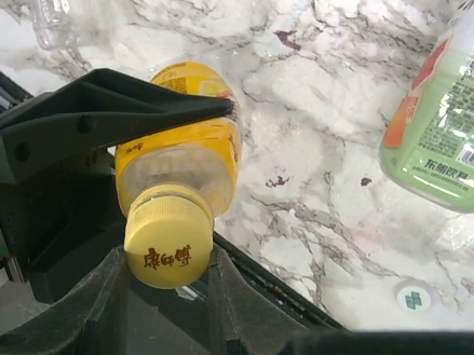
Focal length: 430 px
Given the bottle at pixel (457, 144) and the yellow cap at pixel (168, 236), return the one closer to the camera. yellow cap
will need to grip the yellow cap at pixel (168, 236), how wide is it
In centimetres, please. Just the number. 2.8
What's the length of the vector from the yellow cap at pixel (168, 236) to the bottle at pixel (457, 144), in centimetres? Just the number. 23.8
